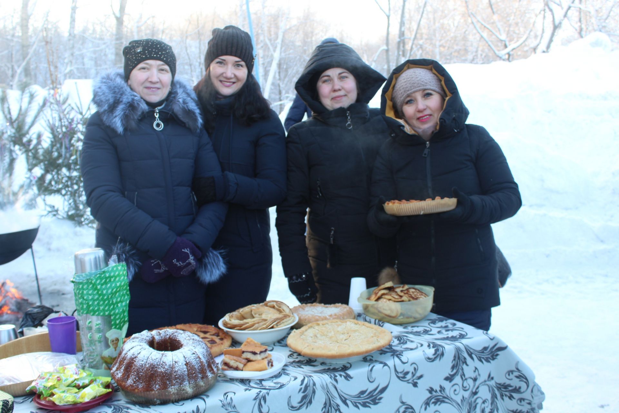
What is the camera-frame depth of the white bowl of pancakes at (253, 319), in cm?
159.0
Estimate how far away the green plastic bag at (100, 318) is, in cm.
137.7
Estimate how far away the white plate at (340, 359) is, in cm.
143.6
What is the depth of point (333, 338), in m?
1.508
